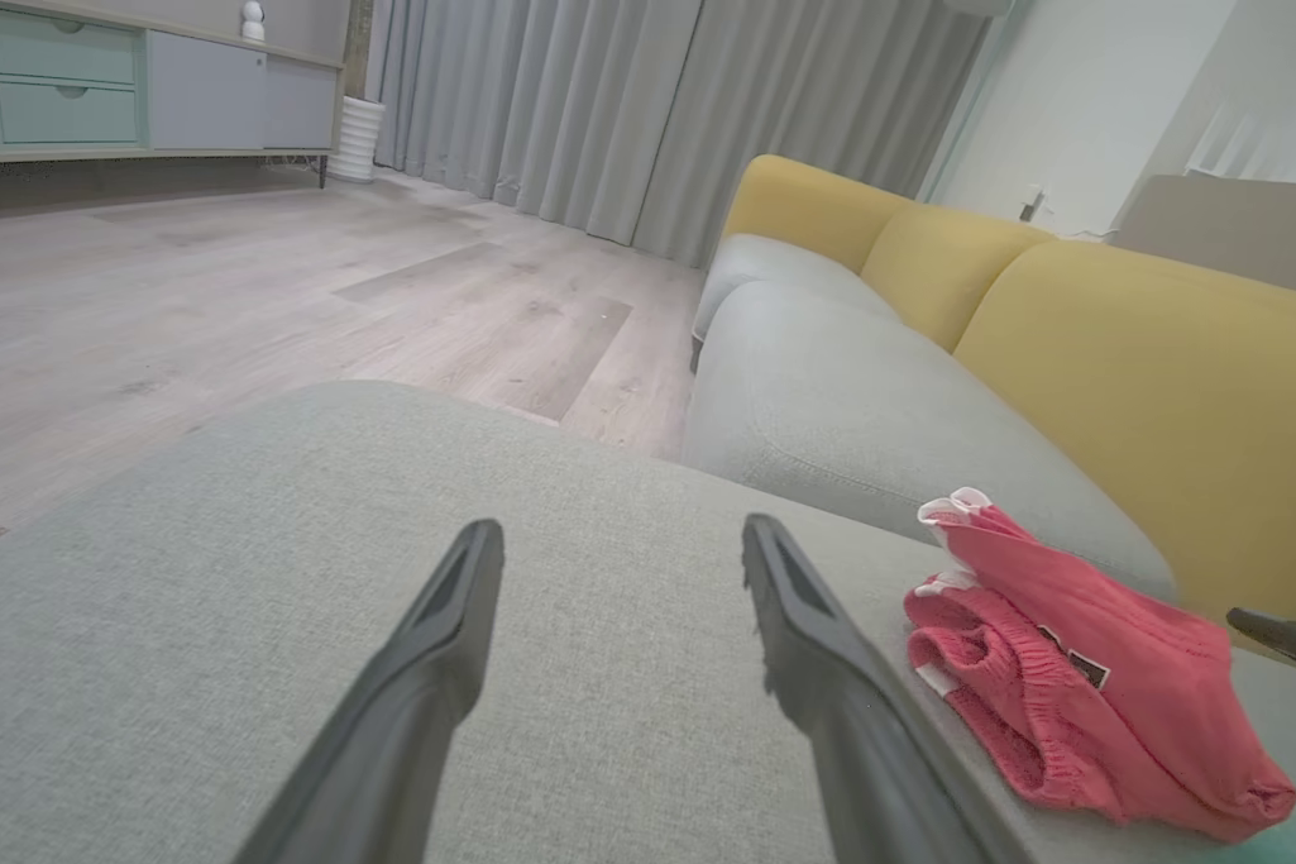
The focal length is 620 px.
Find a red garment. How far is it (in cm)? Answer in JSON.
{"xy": [1071, 666], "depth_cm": 26.8}
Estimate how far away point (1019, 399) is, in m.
1.236
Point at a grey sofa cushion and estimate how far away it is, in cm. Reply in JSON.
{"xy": [841, 419], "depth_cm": 74.9}
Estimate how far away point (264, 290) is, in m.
1.524
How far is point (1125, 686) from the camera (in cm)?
25.8
